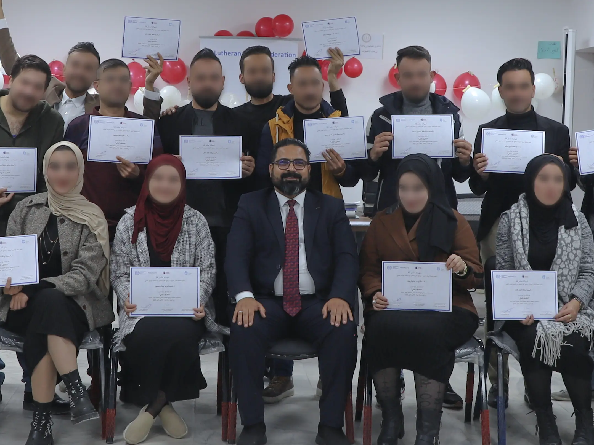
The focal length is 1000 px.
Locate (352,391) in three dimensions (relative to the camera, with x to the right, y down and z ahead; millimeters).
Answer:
(257, 780, 4602)

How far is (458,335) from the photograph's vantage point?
4.07m

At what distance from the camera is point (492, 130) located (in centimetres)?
449

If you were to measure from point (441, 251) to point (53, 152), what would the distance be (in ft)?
5.52

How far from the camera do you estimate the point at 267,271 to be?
4.23m

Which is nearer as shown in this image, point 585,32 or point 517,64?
point 517,64

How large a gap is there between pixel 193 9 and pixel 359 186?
85.6 inches

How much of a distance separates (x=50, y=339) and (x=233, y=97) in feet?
16.1

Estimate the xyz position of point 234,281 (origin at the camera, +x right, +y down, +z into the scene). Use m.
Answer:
(-0.26, 0.25, 4.18)

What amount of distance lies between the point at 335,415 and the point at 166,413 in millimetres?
742

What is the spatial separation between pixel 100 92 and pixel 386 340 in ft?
5.83

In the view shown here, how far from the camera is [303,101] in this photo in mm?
4534

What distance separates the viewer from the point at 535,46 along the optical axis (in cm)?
939

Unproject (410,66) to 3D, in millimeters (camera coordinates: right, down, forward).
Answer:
(524, -721, 4650)

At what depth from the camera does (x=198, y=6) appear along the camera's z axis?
29.5 ft

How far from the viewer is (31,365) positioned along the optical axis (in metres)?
4.12

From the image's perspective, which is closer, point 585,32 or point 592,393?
point 592,393

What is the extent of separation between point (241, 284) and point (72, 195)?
825mm

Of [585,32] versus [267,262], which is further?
[585,32]

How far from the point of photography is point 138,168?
457cm

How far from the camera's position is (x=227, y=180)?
4632mm
